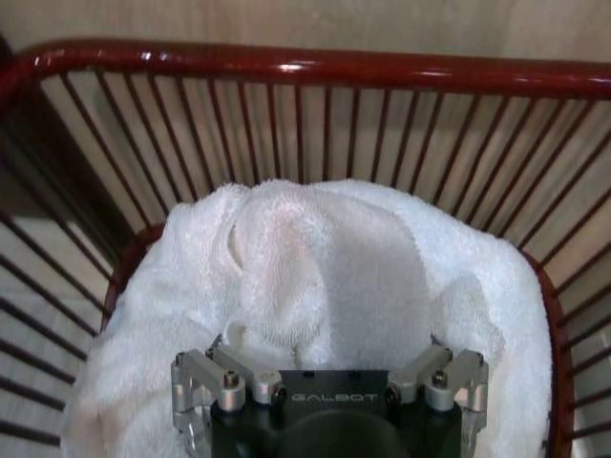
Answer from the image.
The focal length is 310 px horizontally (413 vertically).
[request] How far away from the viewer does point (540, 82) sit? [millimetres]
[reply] 201 millimetres
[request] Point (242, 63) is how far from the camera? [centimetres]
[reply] 20.7 centimetres
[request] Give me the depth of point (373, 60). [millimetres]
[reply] 202 millimetres
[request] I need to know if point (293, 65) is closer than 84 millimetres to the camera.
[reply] no
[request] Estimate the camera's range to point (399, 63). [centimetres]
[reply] 20.0 centimetres
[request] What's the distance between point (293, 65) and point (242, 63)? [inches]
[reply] 1.3 inches
